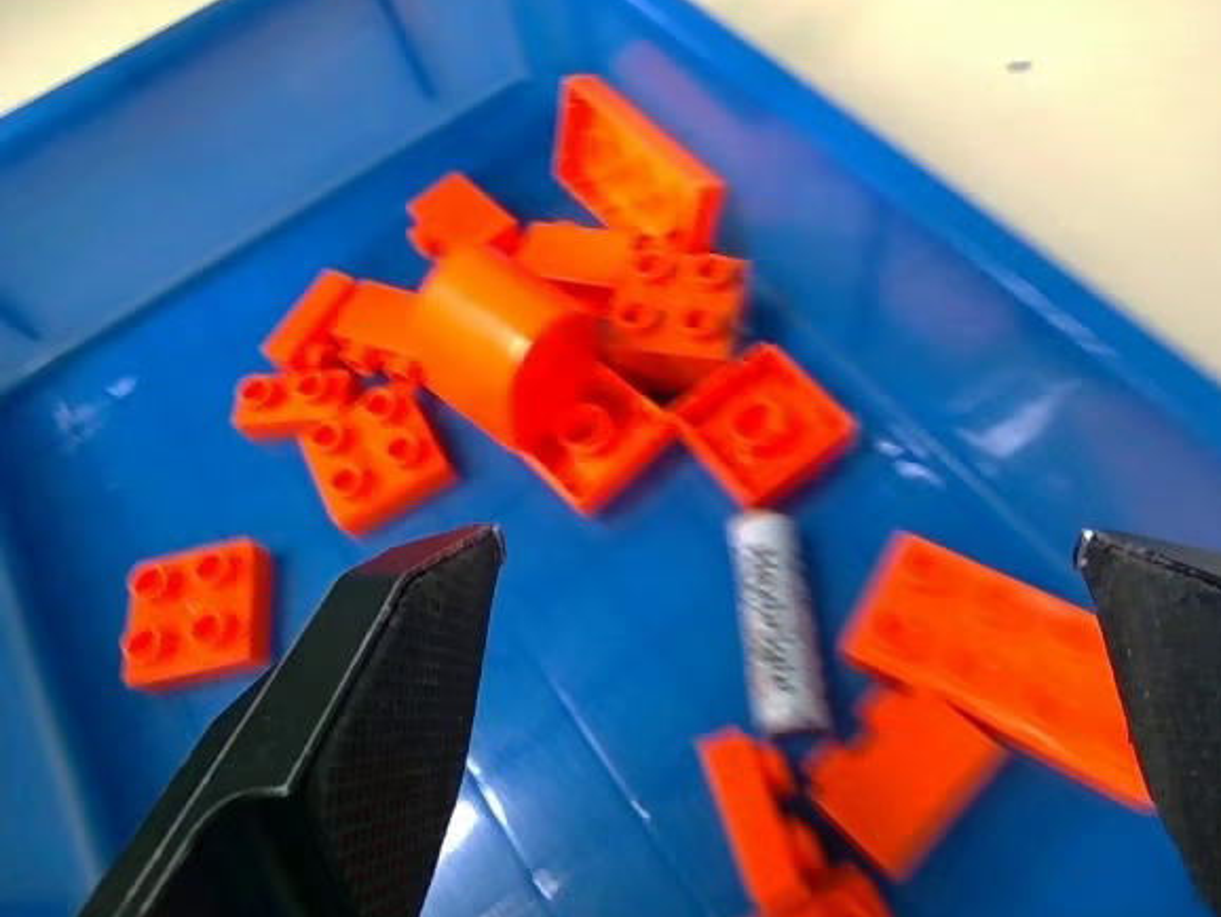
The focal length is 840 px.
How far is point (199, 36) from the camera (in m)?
0.223
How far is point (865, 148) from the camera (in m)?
0.169
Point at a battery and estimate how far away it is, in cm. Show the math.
Position in the image: (786, 681)
Endpoints: (764, 512), (792, 732)
Apparent span = √((792 - 764)² + (732 - 512)²) = 222 px
Physical span ≈ 4.7 cm
Distance = focal length · physical span / apparent span = 840 · 4.7 / 222 = 17.8 cm
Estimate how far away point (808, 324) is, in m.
0.210
